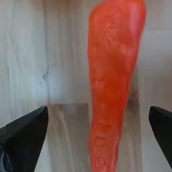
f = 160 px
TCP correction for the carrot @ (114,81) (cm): right by 0.9 and up by 2.5
